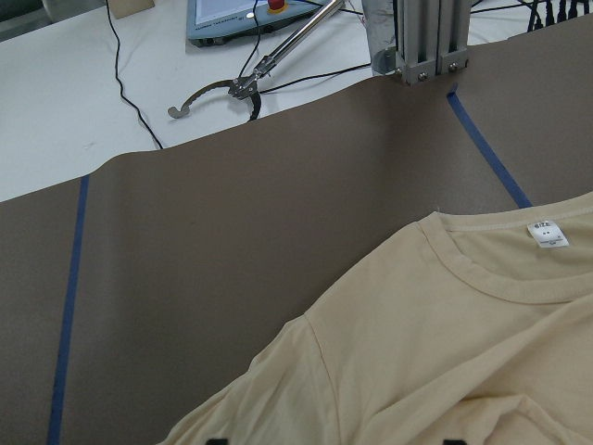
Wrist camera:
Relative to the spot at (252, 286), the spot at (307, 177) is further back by 55 mm.
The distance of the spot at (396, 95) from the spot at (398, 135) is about 58 mm.
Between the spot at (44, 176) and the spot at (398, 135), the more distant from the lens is the spot at (44, 176).
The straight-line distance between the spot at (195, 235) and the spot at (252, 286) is 85 mm.
